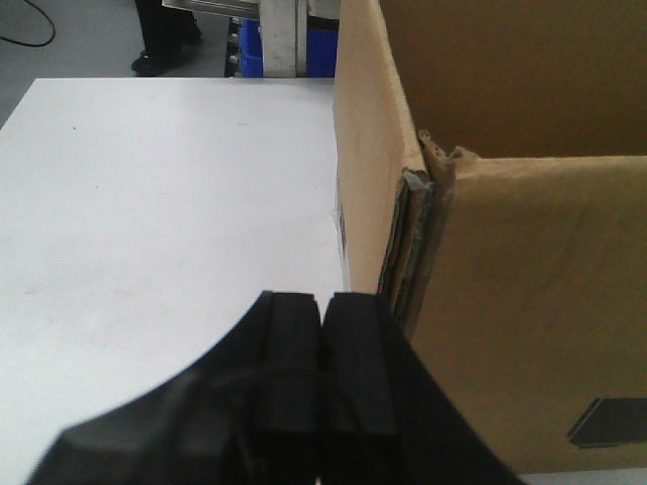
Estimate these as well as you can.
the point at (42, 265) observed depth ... 46cm
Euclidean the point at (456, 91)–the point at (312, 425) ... 37cm
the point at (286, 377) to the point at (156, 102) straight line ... 67cm
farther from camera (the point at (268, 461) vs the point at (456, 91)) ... the point at (456, 91)
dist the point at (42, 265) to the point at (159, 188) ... 14cm
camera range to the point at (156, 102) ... 69cm
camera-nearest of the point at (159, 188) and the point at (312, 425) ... the point at (312, 425)
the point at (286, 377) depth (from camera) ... 8cm
